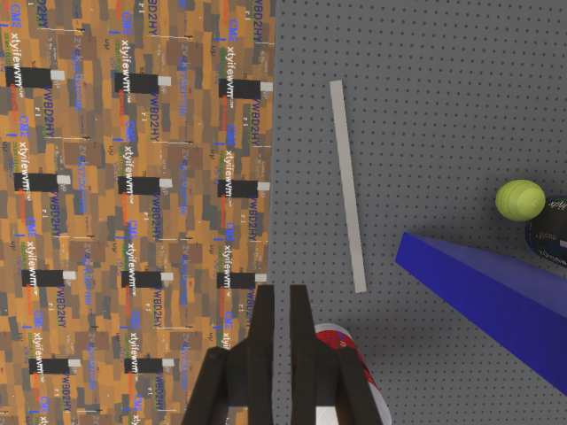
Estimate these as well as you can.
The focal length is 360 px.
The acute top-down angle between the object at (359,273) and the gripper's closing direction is 81 degrees.
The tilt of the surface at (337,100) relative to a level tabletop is 0 degrees.
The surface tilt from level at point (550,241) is 87 degrees.
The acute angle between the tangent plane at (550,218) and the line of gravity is 4 degrees.
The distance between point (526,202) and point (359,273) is 164 mm.
